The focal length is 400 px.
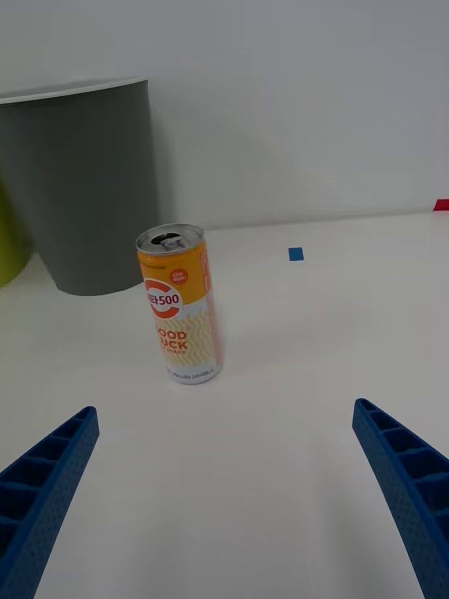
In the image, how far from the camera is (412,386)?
31.7 cm

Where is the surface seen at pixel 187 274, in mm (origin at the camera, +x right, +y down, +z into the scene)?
(-27, -18, 284)

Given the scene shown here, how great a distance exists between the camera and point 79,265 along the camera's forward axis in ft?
1.531

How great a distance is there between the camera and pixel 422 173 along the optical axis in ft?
1.890

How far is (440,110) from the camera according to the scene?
0.529 metres

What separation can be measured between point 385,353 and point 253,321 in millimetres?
133

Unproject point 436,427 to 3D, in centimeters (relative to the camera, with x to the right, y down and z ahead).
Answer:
(15.4, 9.3, 28.2)

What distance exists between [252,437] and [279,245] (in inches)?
12.97

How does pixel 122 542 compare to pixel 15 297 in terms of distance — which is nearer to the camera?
pixel 122 542

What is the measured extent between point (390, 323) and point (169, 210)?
381mm

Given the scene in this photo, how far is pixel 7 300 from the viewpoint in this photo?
0.507 meters

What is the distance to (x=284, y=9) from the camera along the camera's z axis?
0.473 meters

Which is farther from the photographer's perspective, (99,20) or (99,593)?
(99,20)

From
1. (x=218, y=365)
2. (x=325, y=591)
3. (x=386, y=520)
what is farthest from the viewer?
(x=218, y=365)

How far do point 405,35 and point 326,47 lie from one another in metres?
0.096

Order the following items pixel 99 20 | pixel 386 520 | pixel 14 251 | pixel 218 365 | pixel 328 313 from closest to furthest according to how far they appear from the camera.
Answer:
1. pixel 386 520
2. pixel 218 365
3. pixel 328 313
4. pixel 99 20
5. pixel 14 251

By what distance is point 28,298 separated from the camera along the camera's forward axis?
1.656ft

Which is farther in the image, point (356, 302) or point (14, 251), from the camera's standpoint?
point (14, 251)

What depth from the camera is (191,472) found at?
0.273 meters

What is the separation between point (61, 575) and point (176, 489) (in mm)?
80

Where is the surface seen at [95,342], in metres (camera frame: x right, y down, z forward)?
(-0.136, 0.045, 0.413)

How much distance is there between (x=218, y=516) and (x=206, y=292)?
0.155 metres

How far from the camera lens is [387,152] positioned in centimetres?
56.2
